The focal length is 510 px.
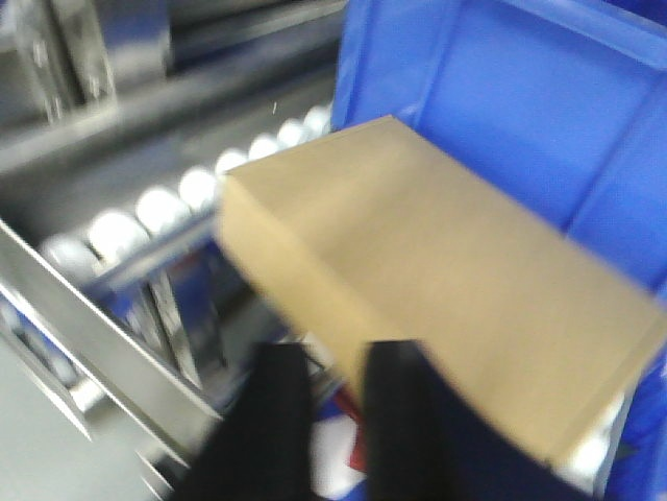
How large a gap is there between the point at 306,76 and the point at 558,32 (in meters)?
0.331

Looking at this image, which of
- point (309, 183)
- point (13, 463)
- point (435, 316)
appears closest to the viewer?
point (435, 316)

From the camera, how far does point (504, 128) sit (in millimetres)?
336

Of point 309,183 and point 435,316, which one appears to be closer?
point 435,316

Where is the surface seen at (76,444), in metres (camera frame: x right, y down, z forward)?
(-0.574, 0.472, 1.164)

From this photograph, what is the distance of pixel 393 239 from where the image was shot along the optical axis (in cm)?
29.9

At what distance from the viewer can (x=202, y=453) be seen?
7.6 cm

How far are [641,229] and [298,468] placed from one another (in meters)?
0.298

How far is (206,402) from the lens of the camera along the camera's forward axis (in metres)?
0.257

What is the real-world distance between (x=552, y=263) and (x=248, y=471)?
0.273m

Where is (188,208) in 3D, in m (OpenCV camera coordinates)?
(-0.110, -0.019, 0.391)

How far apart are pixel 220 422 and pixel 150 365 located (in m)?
0.197

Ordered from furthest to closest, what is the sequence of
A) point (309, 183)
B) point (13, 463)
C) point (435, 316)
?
1. point (13, 463)
2. point (309, 183)
3. point (435, 316)

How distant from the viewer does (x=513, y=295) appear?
0.282 metres

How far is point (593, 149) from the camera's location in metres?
0.304

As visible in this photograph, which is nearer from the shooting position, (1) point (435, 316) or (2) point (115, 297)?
(1) point (435, 316)

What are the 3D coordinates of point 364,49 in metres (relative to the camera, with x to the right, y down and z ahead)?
(0.022, -0.131, 0.369)

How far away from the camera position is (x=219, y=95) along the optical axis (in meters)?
0.487

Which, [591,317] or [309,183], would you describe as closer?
[591,317]

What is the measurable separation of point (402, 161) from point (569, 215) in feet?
0.366

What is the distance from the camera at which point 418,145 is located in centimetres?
36.5

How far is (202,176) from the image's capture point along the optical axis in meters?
0.409

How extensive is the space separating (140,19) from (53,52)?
78 millimetres
